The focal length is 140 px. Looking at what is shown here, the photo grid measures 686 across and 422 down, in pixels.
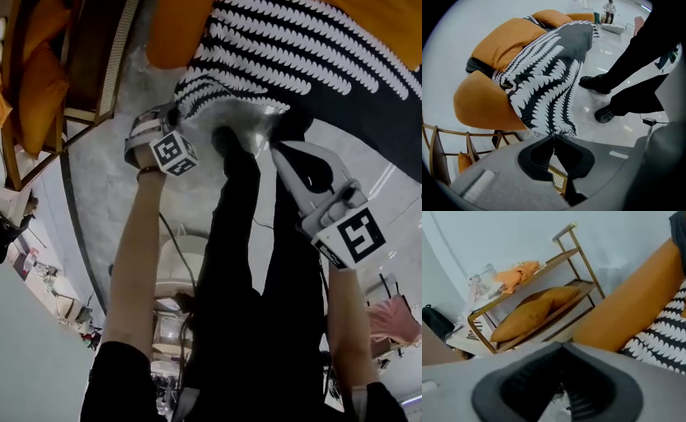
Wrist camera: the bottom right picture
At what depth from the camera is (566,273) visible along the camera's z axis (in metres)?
1.000

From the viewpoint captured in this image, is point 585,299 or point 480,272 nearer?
point 480,272

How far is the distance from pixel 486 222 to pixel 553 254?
1.726 ft

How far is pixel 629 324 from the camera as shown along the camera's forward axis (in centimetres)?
39.6

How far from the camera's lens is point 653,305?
414mm

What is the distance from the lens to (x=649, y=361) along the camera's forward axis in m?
0.349

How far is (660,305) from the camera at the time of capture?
1.425 ft

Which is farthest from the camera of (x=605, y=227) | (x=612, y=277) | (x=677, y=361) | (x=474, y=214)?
(x=612, y=277)

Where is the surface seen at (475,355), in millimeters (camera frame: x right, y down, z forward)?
(-553, 302, 979)

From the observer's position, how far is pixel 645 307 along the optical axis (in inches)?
15.76

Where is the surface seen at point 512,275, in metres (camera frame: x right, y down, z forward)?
(-0.197, -0.184, 0.626)

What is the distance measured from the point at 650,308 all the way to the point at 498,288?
2.028 feet

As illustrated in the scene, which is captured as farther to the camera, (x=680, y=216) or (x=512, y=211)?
(x=512, y=211)

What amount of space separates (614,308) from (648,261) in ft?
0.874

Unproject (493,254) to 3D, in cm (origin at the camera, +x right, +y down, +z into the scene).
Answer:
(-41.8, -39.4, 83.6)

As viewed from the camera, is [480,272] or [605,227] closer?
[480,272]

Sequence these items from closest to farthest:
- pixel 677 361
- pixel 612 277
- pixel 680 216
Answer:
pixel 677 361, pixel 680 216, pixel 612 277

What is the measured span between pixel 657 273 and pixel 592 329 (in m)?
0.299

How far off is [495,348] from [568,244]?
2.829ft

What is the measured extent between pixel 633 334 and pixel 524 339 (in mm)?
513

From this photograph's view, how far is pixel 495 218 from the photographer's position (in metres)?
0.746

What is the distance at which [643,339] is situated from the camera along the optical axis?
399 millimetres

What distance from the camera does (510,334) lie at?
72.2cm
